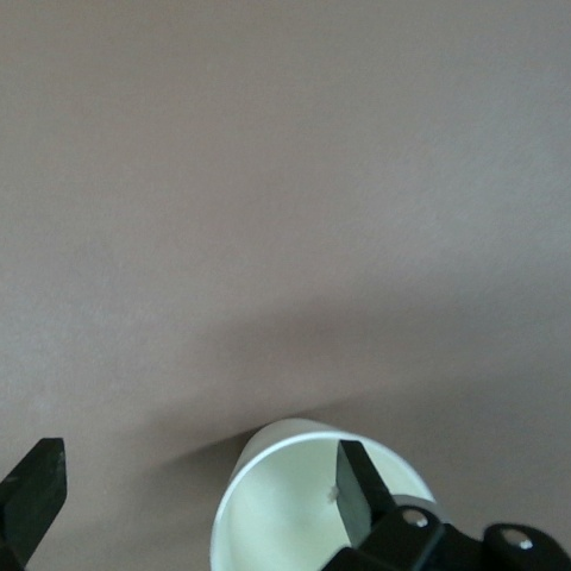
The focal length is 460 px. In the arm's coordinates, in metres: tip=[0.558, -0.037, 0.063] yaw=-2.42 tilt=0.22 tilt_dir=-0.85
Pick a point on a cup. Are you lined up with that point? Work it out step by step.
Cup: at (277, 522)
Spot straight below the gripper: (210, 431)
Offset right in the image ≈ 0.033 m
Offset up in the image ≈ -0.044 m
Image right, in the arm's axes = (cos(yaw), sin(yaw)) = (cos(-2.42), sin(-2.42)) = (-0.751, -0.661)
Image up, in the arm's axes = (-sin(yaw), cos(yaw)) = (0.661, -0.751)
Move = offset right × image right + offset up × image up = 0.033 × (-0.751, -0.661) + (-0.044) × (0.661, -0.751) = (-0.054, 0.011) m
Goal = tip + move = (0.558, -0.037) + (-0.054, 0.011) = (0.504, -0.026) m
Length of the move = √((-0.054)² + 0.011²) = 0.055 m
Lined up (within 0.02 m)? 0.055 ≥ 0.02, so no
